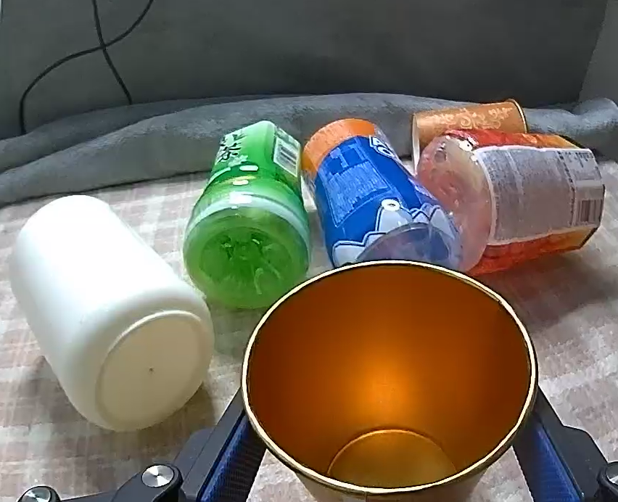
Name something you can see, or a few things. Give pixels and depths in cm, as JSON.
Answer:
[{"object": "green bottle", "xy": [251, 225], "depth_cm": 20.5}, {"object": "grey cushion", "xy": [254, 22], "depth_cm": 34.2}, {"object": "white jar", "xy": [109, 308], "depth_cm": 14.4}, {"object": "orange-labelled bottle", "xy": [526, 199], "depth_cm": 20.6}, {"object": "blue bottle", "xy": [378, 207], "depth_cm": 20.3}, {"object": "orange paper cup", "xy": [392, 413], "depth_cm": 15.5}]

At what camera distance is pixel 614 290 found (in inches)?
9.41

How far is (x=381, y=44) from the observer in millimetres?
371

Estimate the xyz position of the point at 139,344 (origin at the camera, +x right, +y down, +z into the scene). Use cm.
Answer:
(-6.2, 3.2, 15.0)

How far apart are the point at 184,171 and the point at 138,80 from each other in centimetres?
9.5

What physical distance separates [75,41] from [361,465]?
377mm

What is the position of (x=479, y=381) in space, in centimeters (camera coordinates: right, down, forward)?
(5.0, 3.9, 12.2)

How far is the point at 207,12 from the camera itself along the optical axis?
0.33 metres

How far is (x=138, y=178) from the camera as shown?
0.35 metres

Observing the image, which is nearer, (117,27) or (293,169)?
(293,169)

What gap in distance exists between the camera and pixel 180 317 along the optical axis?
0.16 m

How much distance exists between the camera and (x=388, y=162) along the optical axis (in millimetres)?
241

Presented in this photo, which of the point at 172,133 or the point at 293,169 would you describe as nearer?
the point at 293,169

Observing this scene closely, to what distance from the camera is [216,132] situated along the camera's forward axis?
1.123 ft

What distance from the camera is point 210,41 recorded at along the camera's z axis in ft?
1.13

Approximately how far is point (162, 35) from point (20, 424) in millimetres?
303

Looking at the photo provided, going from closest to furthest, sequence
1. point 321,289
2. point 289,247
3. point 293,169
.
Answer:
point 321,289 < point 289,247 < point 293,169

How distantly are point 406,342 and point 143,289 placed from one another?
0.09 m
